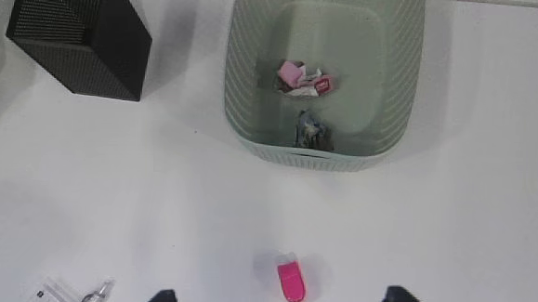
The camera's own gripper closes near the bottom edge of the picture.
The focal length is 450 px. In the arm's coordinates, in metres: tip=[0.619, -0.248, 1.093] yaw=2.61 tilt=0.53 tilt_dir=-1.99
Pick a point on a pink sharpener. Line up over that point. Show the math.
Pink sharpener: pixel (290, 273)
Spot straight below the gripper: (291, 265)
Error right in the picture ≈ -0.001 m
Error up in the picture ≈ -0.006 m
Picture right, in the arm's axes = (cos(yaw), sin(yaw)) = (cos(2.61), sin(2.61)) = (-0.862, 0.507)
Picture up, in the arm's axes = (-sin(yaw), cos(yaw)) = (-0.507, -0.862)
Move = error right * picture right + error up * picture up = -0.001 * (-0.862, 0.507) + (-0.006) * (-0.507, -0.862) = (0.004, 0.005) m
Target = tip + move = (0.619, -0.248) + (0.004, 0.005) = (0.623, -0.243) m
Length of the move = sqrt(0.004^2 + 0.005^2) = 0.006 m
Already lined up (within 0.02 m)? 0.006 < 0.02, so yes
